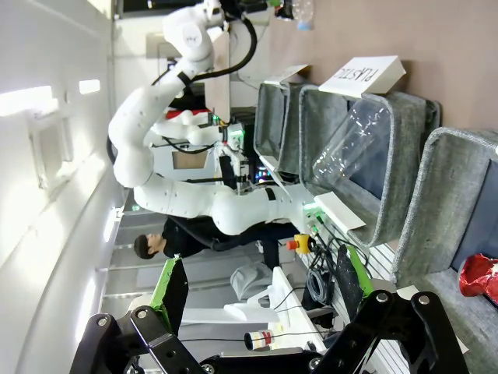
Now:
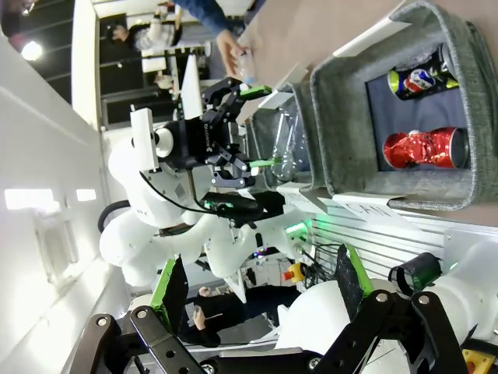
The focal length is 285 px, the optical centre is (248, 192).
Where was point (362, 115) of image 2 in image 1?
[468, 200]
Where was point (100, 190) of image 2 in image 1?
[105, 80]
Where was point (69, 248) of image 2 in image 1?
[64, 147]
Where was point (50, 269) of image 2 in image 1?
[43, 172]
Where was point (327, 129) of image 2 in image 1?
[421, 208]
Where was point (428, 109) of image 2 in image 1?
out of view
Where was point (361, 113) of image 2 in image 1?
[467, 195]
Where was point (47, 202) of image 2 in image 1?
[45, 101]
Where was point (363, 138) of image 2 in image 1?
[455, 225]
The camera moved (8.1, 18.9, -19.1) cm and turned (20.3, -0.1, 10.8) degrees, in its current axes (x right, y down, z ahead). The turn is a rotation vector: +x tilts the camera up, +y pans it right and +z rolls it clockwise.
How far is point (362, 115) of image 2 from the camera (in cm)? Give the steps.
In image 1: (468, 200)
Lens distortion: too large to triangulate
Depth by eye ≈ 45.9 cm
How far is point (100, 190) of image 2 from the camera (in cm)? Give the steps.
In image 1: (105, 80)
Lens distortion: too large to triangulate
Depth by eye ≈ 482.9 cm
